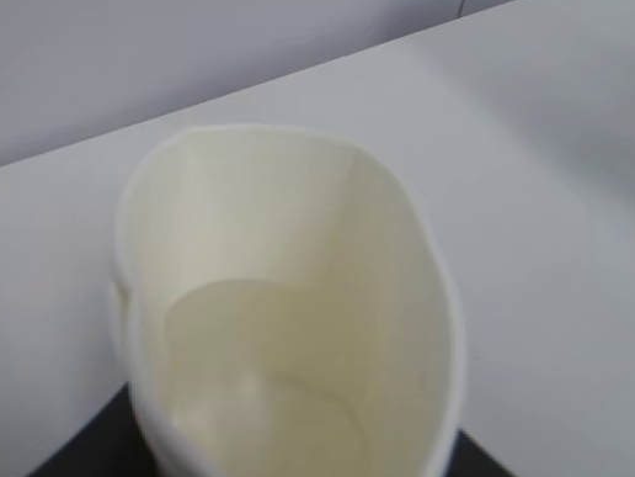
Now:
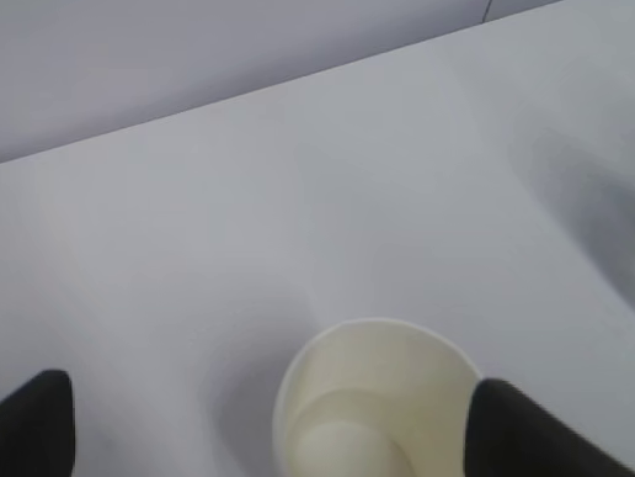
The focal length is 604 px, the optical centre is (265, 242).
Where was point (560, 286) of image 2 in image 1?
[562, 283]
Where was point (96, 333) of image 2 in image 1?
[60, 362]
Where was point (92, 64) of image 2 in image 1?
[49, 73]
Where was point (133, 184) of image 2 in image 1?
[98, 198]
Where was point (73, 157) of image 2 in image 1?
[31, 173]
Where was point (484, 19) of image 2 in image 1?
[459, 13]
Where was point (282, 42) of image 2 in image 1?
[251, 45]
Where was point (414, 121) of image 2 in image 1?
[394, 119]
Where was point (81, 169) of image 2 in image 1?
[41, 185]
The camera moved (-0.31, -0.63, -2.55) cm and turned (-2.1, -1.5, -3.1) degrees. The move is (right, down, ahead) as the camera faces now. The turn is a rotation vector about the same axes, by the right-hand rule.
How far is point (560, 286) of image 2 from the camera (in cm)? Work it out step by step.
Match in image 1: (562, 283)
Lens distortion: small
With the camera's turn undone = (562, 283) rotated by (2.1, 1.5, 3.1) degrees = (579, 278)
Shift in x = 579 − 560 = 19 px
Pixels from centre = 579 − 265 = 314 px
Depth = (focal length × move right − pixels from centre × move ahead) / shift = (604 × (-0.31) − 314 × (-2.55)) / 19 = (-187.24 − (-800.7)) / 19 = 613.46 / 19 = 32.3 cm
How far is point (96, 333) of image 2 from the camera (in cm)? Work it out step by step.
Match in image 1: (60, 362)
Lens distortion: small
With the camera's turn undone = (60, 362) rotated by (2.1, 1.5, 3.1) degrees = (73, 328)
Shift in x = 73 − 96 = -23 px
Pixels from centre = 73 − 265 = -192 px
Depth = (focal length × move right − pixels from centre × move ahead) / shift = (604 × (-0.31) − (-192) × (-2.55)) / (-23) = (-187.24 − 489.6) / (-23) = -676.84 / (-23) = 29.4 cm
